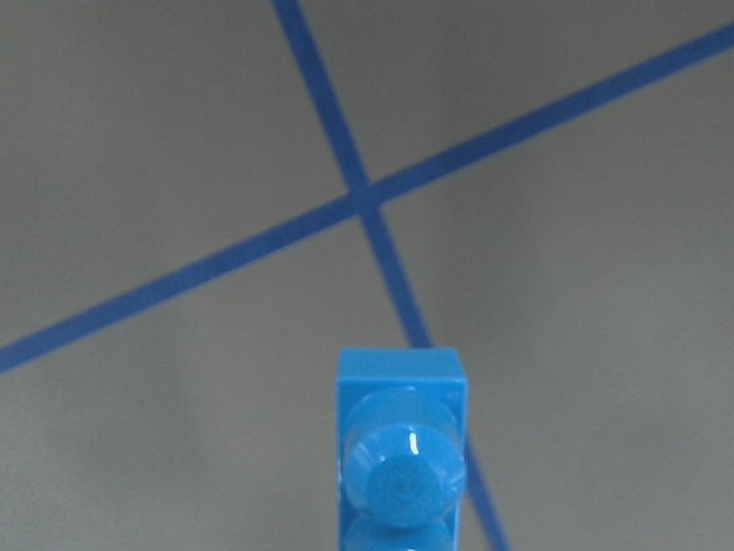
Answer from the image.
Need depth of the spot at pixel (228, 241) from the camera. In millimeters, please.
253 mm
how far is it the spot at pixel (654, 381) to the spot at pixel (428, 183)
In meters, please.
0.147 m
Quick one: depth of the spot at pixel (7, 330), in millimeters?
249 mm
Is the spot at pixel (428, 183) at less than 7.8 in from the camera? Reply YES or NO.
NO
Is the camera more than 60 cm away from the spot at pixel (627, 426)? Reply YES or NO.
NO
